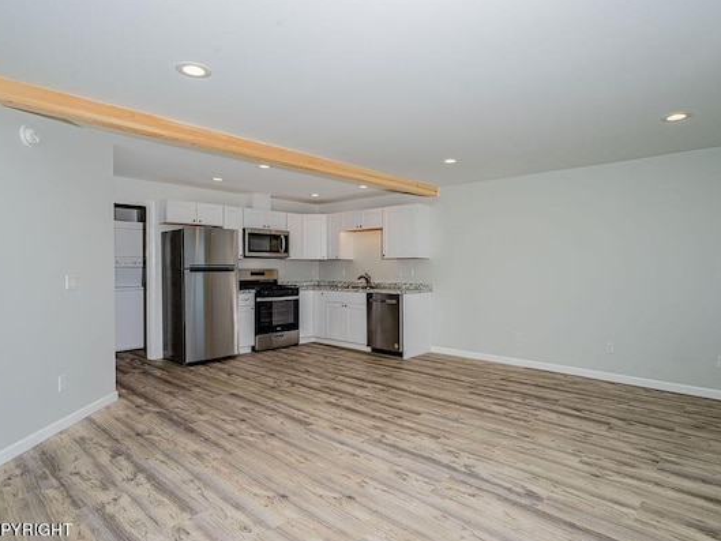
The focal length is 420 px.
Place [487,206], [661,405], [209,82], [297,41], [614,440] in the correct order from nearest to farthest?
1. [297,41]
2. [209,82]
3. [614,440]
4. [661,405]
5. [487,206]

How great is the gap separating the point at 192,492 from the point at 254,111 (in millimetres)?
2549

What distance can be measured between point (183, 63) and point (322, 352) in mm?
4717

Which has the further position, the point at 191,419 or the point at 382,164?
the point at 382,164

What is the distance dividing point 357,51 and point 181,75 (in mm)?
1094

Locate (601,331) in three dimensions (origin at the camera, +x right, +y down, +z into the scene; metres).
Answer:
(2.77, 0.70, 4.90)

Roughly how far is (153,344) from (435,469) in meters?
4.49

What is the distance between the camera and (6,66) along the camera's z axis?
238cm

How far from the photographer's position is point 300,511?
226cm

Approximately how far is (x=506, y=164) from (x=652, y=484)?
3.34m

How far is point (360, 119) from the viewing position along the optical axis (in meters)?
3.26

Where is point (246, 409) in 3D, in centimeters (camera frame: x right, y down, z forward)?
(-105, 126, 382)

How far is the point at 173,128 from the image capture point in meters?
3.30

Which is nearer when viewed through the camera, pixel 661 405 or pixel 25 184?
pixel 25 184

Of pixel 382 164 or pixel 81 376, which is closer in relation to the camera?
pixel 81 376

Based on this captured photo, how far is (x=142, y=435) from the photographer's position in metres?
3.22

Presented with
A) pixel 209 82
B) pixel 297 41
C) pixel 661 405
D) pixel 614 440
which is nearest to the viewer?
pixel 297 41

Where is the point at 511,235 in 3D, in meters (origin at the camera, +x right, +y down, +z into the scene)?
(1.99, -0.47, 5.57)

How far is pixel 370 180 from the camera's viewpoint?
5.16 metres

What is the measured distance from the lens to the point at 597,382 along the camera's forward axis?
15.7ft

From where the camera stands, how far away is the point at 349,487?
8.24ft

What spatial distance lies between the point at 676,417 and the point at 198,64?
4.59 m

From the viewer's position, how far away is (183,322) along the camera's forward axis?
17.6ft
